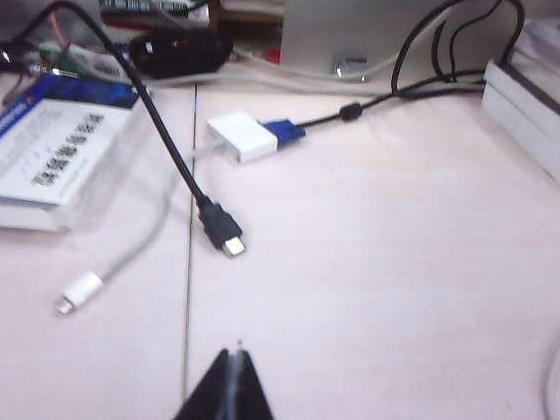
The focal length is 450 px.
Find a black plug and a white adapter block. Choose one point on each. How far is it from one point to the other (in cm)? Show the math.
Black plug: at (222, 228), depth ≈ 29.6 cm
White adapter block: at (246, 136), depth ≈ 39.1 cm
Offset across the image ≈ 7.0 cm
Depth offset = 39.1 - 29.6 = 9.5 cm
Distance = √(offset across the image² + depth offset²) = √(7.0² + 9.5²) = 11.8 cm
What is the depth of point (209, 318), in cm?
25.4
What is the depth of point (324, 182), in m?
0.372
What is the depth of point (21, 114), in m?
0.368
